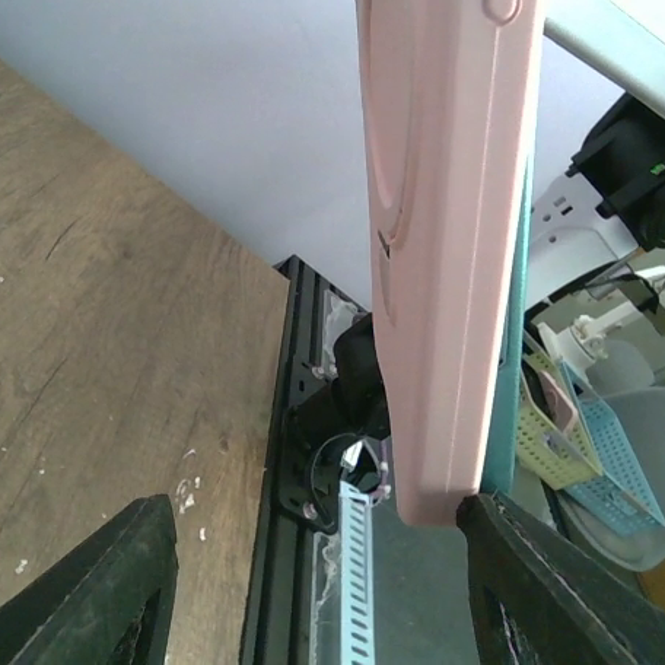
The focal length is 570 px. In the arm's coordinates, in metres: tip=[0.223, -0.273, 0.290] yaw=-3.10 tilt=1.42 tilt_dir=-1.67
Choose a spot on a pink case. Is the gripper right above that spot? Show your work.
Pink case: pixel (442, 228)
Where the gripper would land: (320, 528)
Offset right in the picture: about -0.021 m (measured in the arm's xy plane; from this camera angle, the point appears right of the landing spot)
Offset up in the picture: about 0.010 m
Picture right, in the arm's axes = (cos(yaw), sin(yaw)) = (cos(-3.10), sin(-3.10)) = (-0.999, -0.042)
Picture up, in the arm's axes = (-sin(yaw), cos(yaw)) = (0.042, -0.999)
Move = offset right * picture right + offset up * picture up = -0.021 * (-0.999, -0.042) + 0.010 * (0.042, -0.999) = (0.021, -0.009) m
New position = tip + move = (0.223, -0.273) + (0.021, -0.009) = (0.244, -0.282) m
Distance to move = sqrt(0.021^2 + (-0.009)^2) = 0.023 m
Lined up (within 0.02 m)? 0.023 >= 0.02, so no
